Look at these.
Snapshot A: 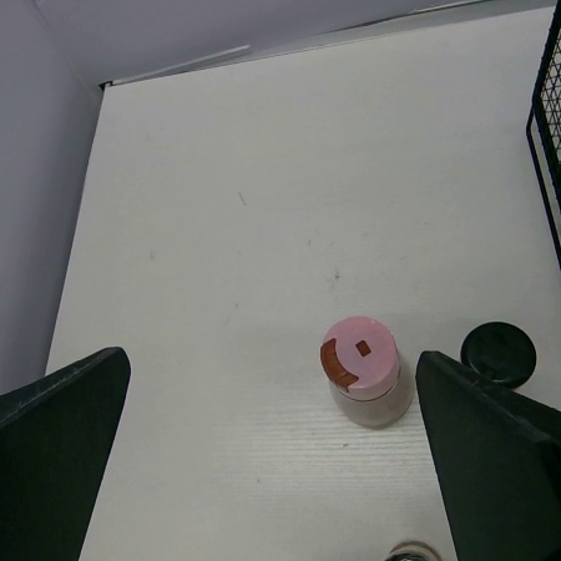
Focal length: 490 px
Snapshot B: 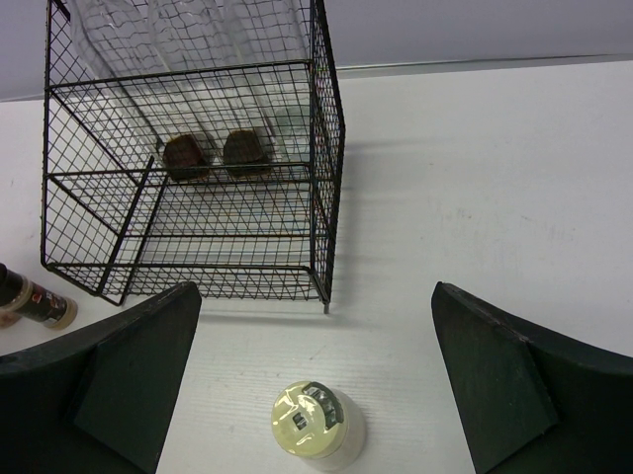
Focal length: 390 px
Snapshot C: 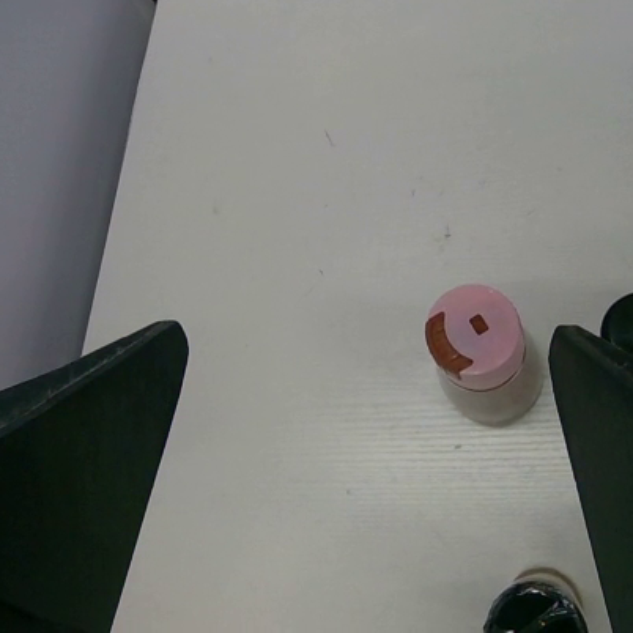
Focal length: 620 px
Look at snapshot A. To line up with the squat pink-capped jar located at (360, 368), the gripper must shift right.
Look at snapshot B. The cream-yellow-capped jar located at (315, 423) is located 14.2 cm from the end effector's fingertips.
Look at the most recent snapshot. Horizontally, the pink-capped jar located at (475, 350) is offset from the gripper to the right.
